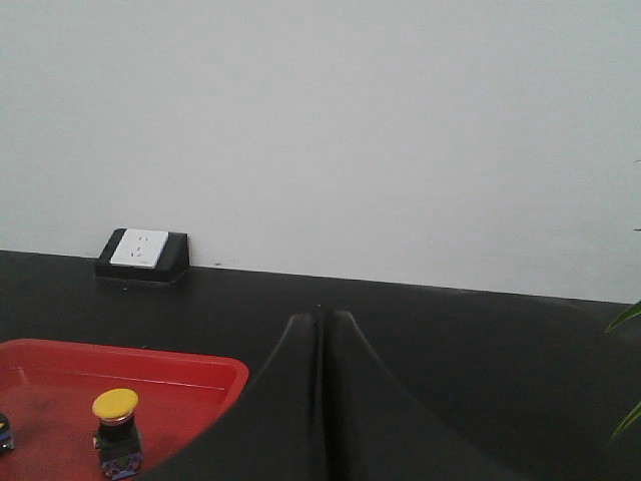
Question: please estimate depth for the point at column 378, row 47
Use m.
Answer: Roughly 0.818m

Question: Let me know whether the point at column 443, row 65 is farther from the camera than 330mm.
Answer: Yep

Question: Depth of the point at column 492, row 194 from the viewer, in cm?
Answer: Roughly 87.3cm

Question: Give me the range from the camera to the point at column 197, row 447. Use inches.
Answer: Roughly 2.6in

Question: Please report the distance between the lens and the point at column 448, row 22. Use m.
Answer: Roughly 0.791m

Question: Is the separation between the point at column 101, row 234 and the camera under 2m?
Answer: Yep

